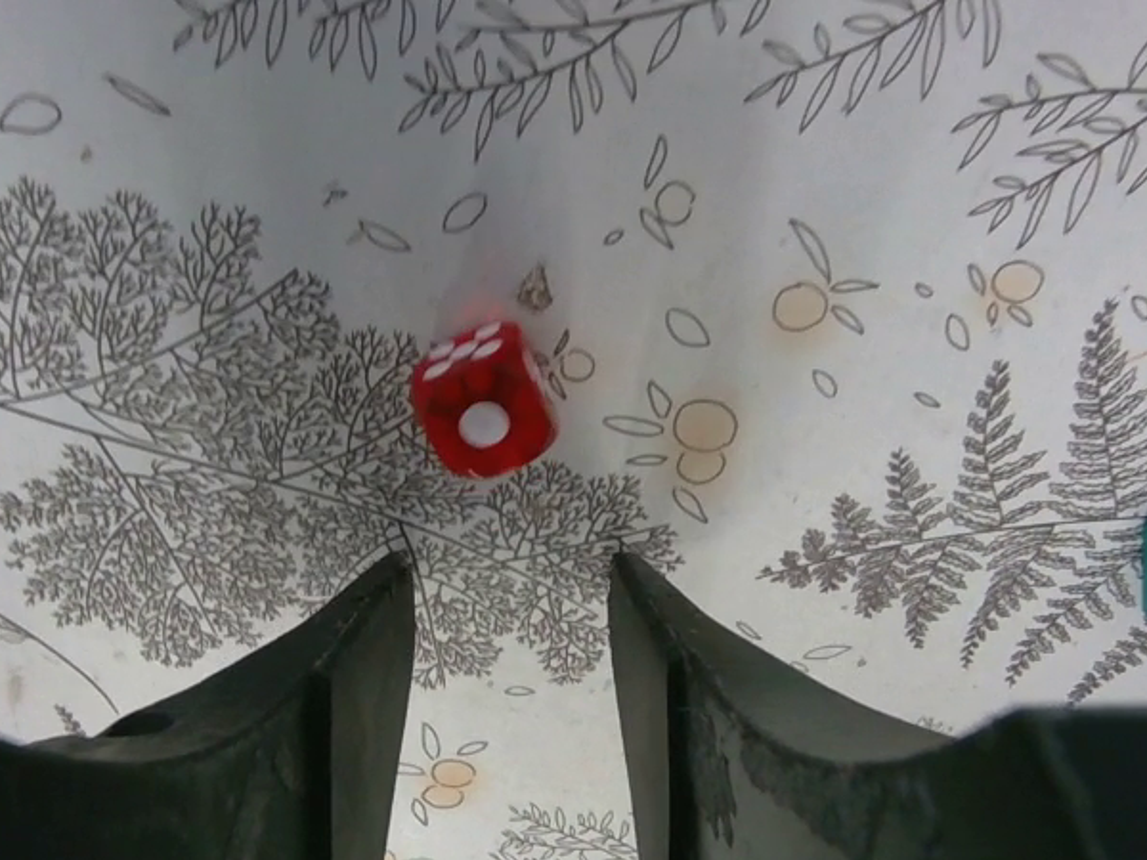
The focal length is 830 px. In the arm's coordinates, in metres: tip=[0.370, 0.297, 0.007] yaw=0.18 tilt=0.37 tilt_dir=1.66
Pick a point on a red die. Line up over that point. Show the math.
Red die: at (482, 398)
Spot straight below the gripper: (509, 562)
Error right in the picture ≈ -0.004 m
Error up in the picture ≈ 0.040 m
Picture right, in the arm's axes = (cos(yaw), sin(yaw)) = (cos(0.18), sin(0.18)) = (0.984, 0.179)
Picture up, in the arm's axes = (-sin(yaw), cos(yaw)) = (-0.179, 0.984)
Move = error right × picture right + error up × picture up = -0.004 × (0.984, 0.179) + 0.040 × (-0.179, 0.984) = (-0.011, 0.039) m
New position = tip + move = (0.370, 0.297) + (-0.011, 0.039) = (0.359, 0.336) m
Distance to move = √((-0.011)² + 0.039²) = 0.041 m
Already lined up (within 0.02 m)? 0.041 ≥ 0.02, so no
